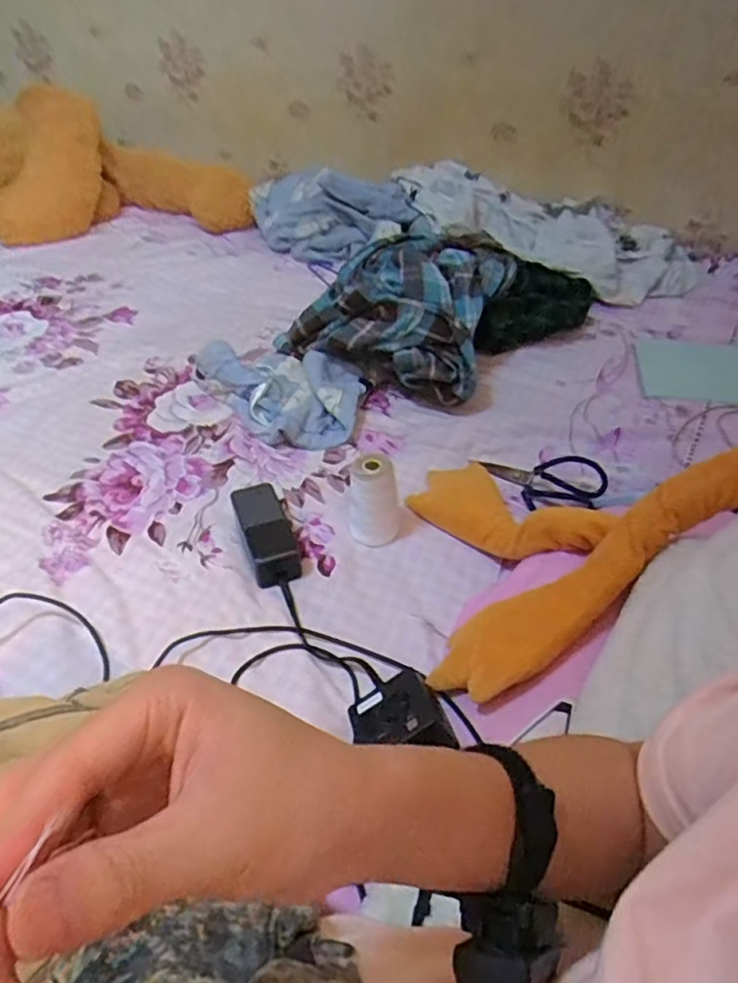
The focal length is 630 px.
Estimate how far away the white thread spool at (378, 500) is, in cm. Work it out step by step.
Edges: (375, 454), (374, 547)
True size ≈ 11.2 cm
Size in pixels = √((375 − 374)² + (547 − 454)²) = 93 px
Distance from the camera = focal length × true size / size in pixels = 630 × 11.2 / 93 = 75.9 cm
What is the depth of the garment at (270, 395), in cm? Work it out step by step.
Edges: (195, 365), (366, 389)
True size ≈ 26.7 cm
Size in pixels = √((366 − 195)² + (389 − 365)²) = 173 px
Distance from the camera = focal length × true size / size in pixels = 630 × 26.7 / 173 = 97.2 cm
